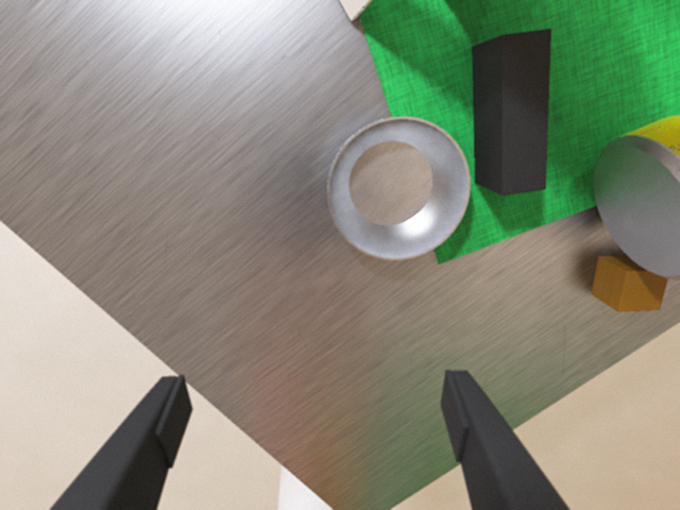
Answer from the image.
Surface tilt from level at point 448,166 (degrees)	58
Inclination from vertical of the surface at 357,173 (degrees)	89
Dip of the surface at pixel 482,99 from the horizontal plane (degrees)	90
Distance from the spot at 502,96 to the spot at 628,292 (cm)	15.7
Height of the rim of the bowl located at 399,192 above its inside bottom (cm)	2.6
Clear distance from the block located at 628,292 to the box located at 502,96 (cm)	8.9
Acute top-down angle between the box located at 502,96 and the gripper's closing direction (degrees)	83
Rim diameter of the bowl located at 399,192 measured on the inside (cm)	7.8
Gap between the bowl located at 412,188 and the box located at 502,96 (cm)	1.3
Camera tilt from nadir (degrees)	19
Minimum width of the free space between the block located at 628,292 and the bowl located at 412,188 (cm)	11.6
